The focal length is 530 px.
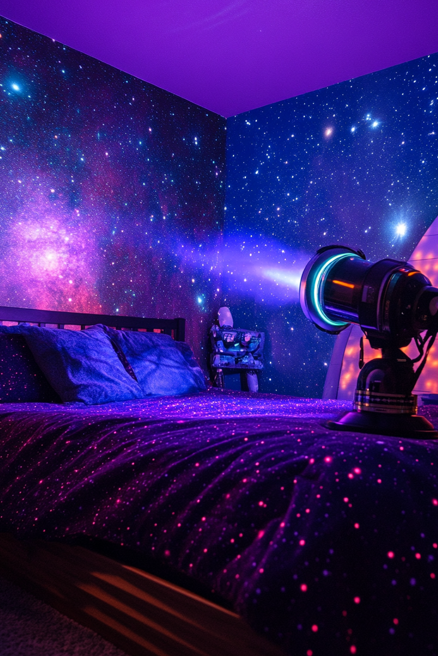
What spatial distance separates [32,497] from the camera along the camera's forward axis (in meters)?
1.45

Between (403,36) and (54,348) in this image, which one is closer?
(54,348)

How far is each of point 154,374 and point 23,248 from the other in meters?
0.98

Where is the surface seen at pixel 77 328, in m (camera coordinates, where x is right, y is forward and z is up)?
(-0.80, 3.05, 0.00)

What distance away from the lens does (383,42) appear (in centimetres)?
290

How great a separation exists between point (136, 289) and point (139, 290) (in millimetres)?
29

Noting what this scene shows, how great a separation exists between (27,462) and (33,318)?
1.25 metres

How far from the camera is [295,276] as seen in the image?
3.62m

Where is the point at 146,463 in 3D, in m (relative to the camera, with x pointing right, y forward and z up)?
(-0.16, 1.24, -0.31)

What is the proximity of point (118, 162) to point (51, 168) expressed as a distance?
18.2 inches

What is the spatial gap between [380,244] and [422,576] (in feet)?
8.72

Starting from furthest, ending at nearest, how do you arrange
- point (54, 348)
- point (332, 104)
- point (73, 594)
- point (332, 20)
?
1. point (332, 104)
2. point (332, 20)
3. point (54, 348)
4. point (73, 594)

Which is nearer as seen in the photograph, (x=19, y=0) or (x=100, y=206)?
(x=19, y=0)

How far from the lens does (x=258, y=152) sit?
3833 mm

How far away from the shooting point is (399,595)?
0.79 meters

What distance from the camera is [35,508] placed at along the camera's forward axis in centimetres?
141

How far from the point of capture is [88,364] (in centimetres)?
225

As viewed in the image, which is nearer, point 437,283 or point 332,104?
point 437,283

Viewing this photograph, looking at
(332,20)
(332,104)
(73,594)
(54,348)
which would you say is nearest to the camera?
(73,594)

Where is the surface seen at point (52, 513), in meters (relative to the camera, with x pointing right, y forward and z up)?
(-0.41, 1.34, -0.45)

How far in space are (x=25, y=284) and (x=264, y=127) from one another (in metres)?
2.07

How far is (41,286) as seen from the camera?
288cm

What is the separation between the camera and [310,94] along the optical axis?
139 inches
